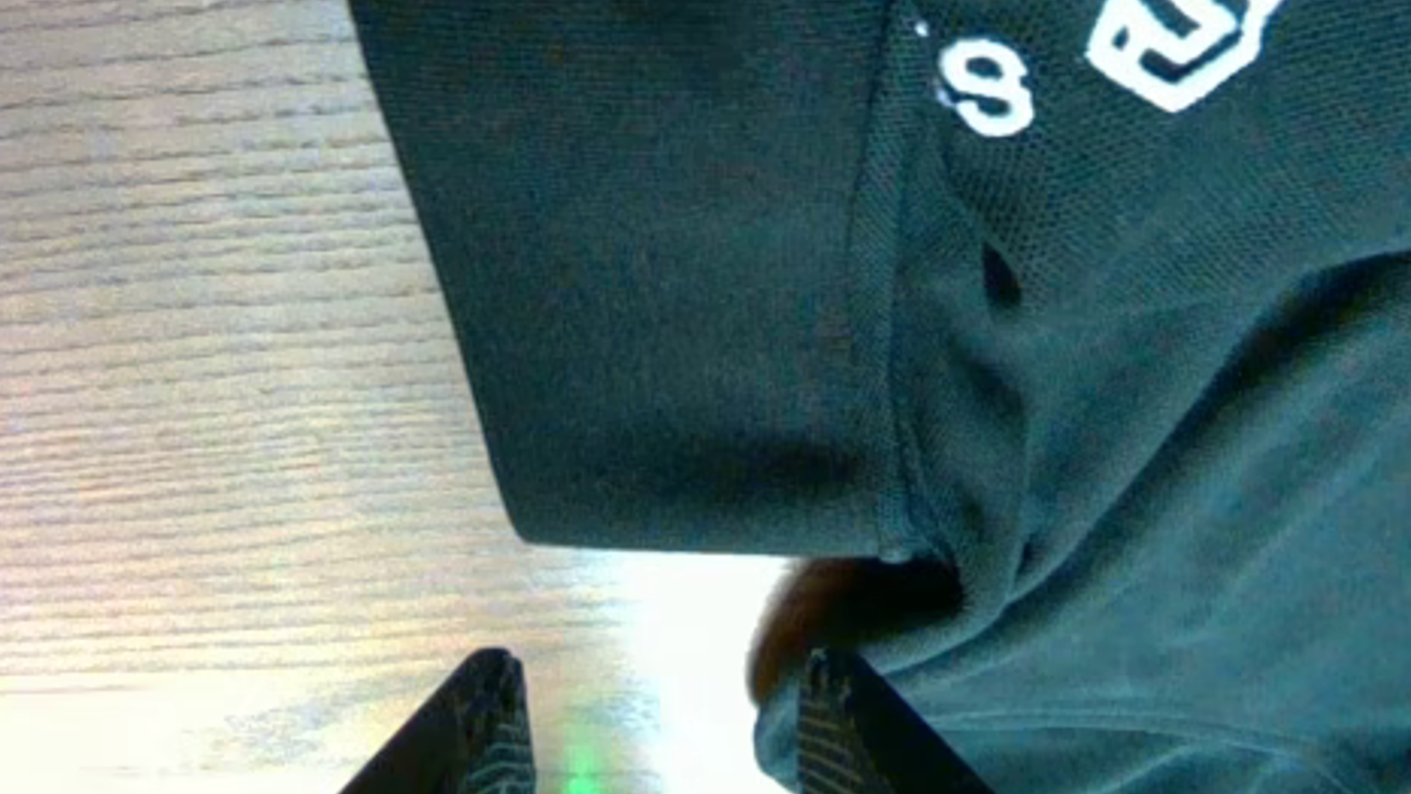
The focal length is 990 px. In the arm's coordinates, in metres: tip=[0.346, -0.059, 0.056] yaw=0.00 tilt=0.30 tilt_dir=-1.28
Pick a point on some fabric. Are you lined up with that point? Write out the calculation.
Fabric: at (912, 301)
Where the gripper would land: (625, 290)
Gap right in the picture ≈ 0.041 m
Gap up in the picture ≈ 0.000 m
Picture right, in the arm's axes = (cos(yaw), sin(yaw)) = (cos(0.00), sin(0.00)) = (1.000, 0.000)
Picture up, in the arm's axes = (-sin(yaw), cos(yaw)) = (0.000, 1.000)
Move = gap right * picture right + gap up * picture up = 0.041 * (1.000, 0.000) + 0.000 * (0.000, 1.000) = (0.041, 0.000) m
New position = tip + move = (0.346, -0.059) + (0.041, 0.000) = (0.387, -0.059) m
Length of the move = sqrt(0.041^2 + 0.000^2) = 0.041 m
Lined up (within 0.02 m)? 0.041 >= 0.02, so no
